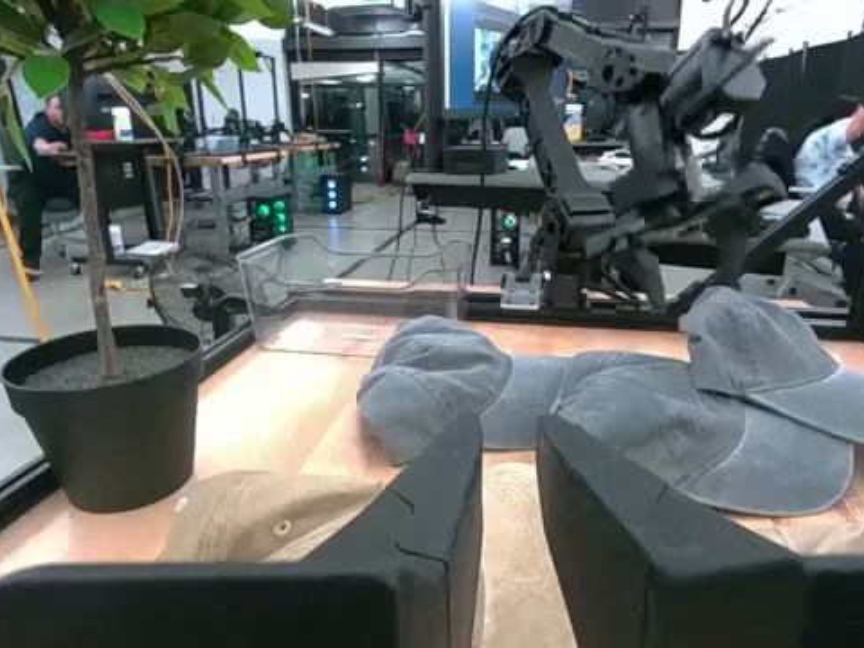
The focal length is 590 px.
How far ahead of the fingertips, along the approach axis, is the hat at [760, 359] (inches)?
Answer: 11.9 inches.
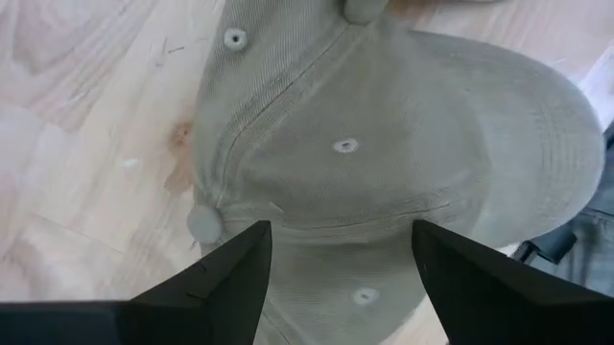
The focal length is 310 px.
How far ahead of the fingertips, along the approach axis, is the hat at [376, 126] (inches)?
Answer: 1.3 inches.
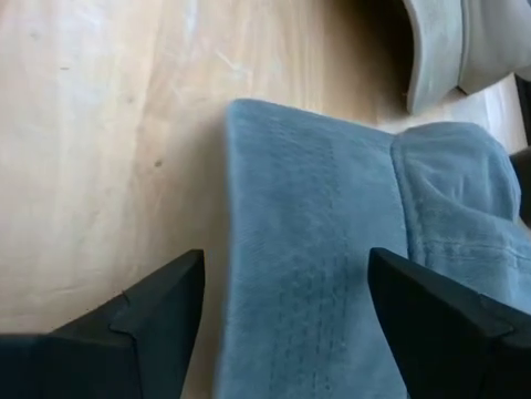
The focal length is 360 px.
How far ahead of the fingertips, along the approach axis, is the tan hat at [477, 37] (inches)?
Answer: 7.0 inches.
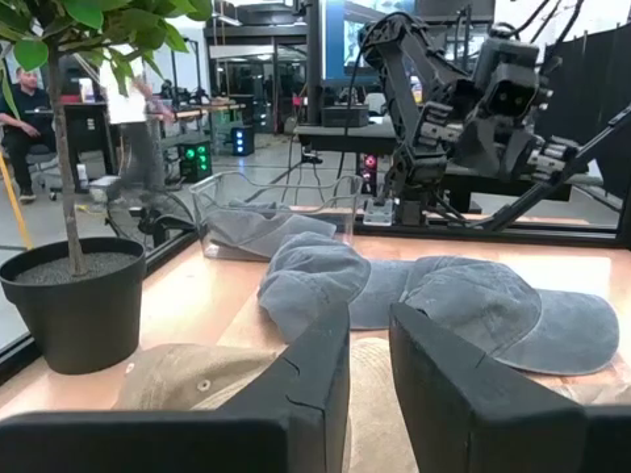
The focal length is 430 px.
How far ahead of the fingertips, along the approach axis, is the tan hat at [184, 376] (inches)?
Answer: 5.0 inches.
